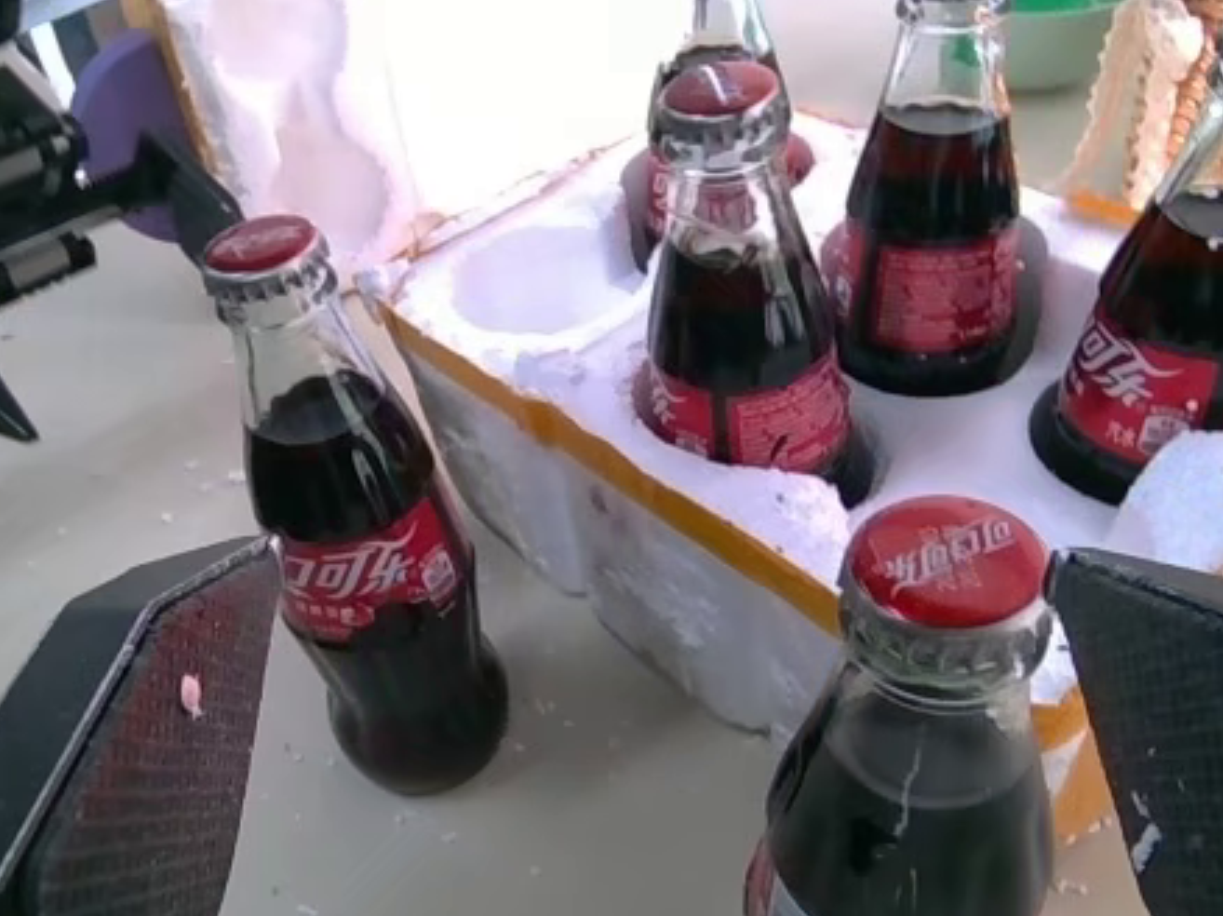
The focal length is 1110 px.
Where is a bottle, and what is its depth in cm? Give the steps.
Position in the image: (894, 895)
Endpoints: (768, 821), (1052, 847)
Size in the image = √((1052 - 768)² + (847 - 821)²) = 285 px
Real size ≈ 4.6 cm
Distance = focal length · real size / size in the image = 1110 · 4.6 / 285 = 17.9 cm
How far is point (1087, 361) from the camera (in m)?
0.275
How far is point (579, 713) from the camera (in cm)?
35.9
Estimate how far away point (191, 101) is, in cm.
47.4
